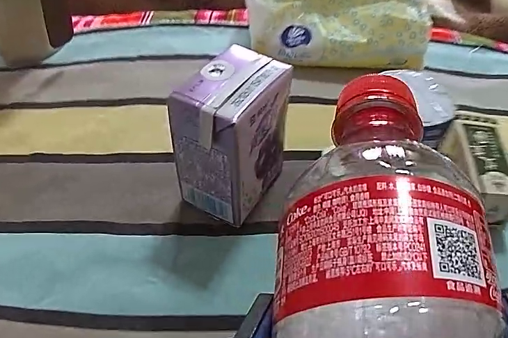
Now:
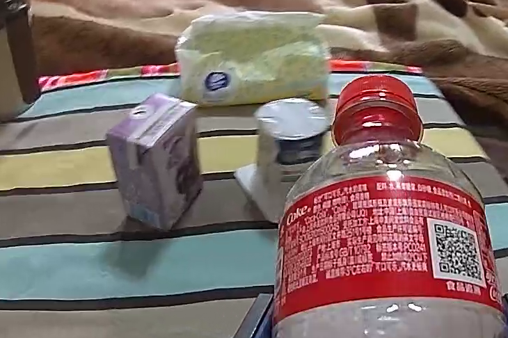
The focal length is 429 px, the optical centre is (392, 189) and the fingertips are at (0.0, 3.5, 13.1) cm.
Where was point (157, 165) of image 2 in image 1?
[240, 143]
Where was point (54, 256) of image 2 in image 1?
[82, 252]
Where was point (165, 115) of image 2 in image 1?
[253, 78]
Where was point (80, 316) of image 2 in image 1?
out of view
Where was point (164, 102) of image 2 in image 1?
[248, 60]
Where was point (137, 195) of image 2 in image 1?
[204, 179]
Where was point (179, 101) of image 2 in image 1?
[267, 59]
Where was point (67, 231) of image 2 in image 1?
[100, 216]
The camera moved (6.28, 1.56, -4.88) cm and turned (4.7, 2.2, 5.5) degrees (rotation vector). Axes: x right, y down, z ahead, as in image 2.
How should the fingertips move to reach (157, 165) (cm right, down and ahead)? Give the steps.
Same point in image 1: (240, 143)
Lens distortion: too large to triangulate
Estimated depth: about 21.7 cm
Right of the camera: about -13.4 cm
Down from the camera: about -1.4 cm
Offset = (right, down, depth) - fingertips = (-13.4, -1.4, 21.7) - (0.0, 3.5, 13.1) = (-13.4, -4.9, 8.6) cm
Would closing now pinch that exact spot? no
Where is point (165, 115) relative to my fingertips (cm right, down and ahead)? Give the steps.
Same point in image 1: (253, 78)
Lens distortion: too large to triangulate
Estimated depth: about 22.6 cm
Right of the camera: about -13.4 cm
Down from the camera: about -4.4 cm
Offset = (right, down, depth) - fingertips = (-13.4, -4.4, 22.6) - (0.0, 3.5, 13.1) = (-13.4, -7.9, 9.5) cm
Would closing now pinch that exact spot? no
